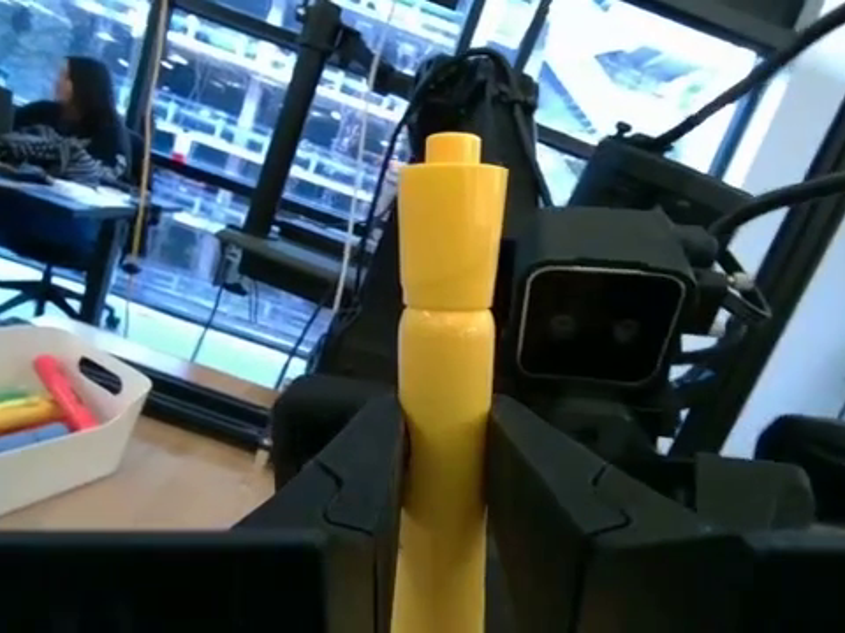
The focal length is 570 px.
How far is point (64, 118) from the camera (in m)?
2.02
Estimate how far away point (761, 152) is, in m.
2.70
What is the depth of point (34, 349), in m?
0.50
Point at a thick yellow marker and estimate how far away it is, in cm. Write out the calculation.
Position in the image: (444, 352)
Edges: (398, 381), (491, 386)
Span in pixels = sqrt((491 - 398)**2 + (386 - 381)**2) = 93 px
Physical span ~ 1.6 cm
Distance from the camera = focal length * physical span / span in pixels = 570 * 1.6 / 93 = 9.8 cm
